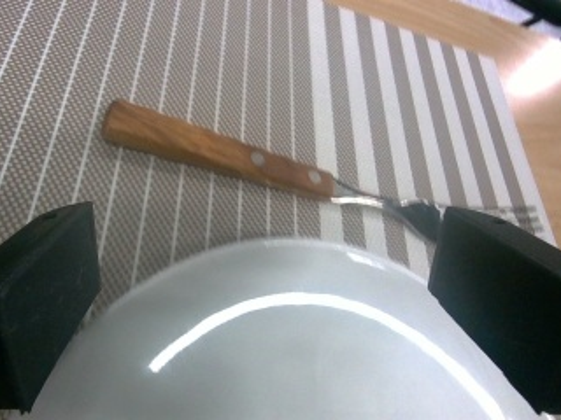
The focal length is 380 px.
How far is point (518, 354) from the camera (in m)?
0.072
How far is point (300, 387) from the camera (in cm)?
13.3
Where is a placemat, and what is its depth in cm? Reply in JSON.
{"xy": [302, 77], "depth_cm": 20.4}
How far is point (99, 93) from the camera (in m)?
0.163
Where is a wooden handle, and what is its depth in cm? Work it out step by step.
Position in the image: (148, 132)
Opposite edges: (106, 118), (332, 193)
Size in pixels = √((332 - 106)² + (193 - 118)²) = 238 px
Actual size ≈ 10.2 cm
Depth = focal length × actual size / size in pixels = 380 × 10.2 / 238 = 16.3 cm
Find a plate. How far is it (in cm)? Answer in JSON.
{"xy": [284, 328], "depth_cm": 13.6}
